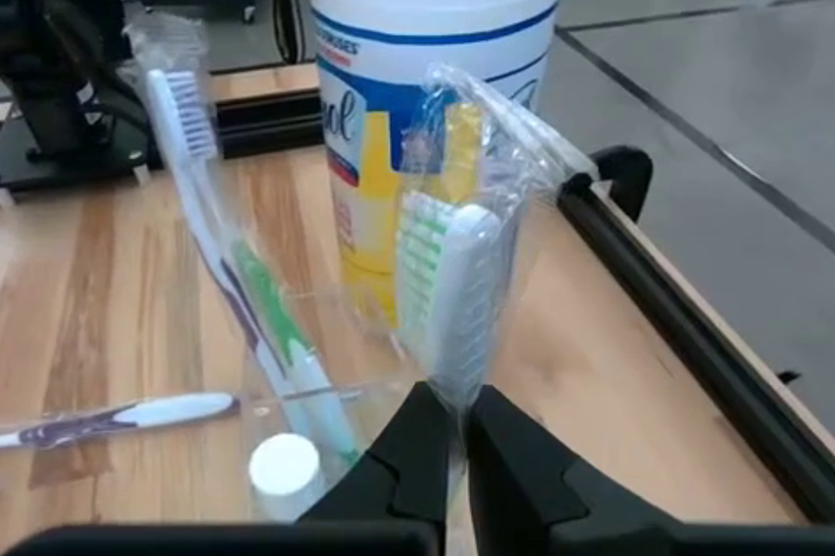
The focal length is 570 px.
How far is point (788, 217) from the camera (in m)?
1.839
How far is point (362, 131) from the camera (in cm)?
25.5
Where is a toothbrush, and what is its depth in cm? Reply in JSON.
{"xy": [186, 138], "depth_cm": 19.4}
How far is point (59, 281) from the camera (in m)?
0.393
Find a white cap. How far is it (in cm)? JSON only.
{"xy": [285, 473], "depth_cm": 18.3}
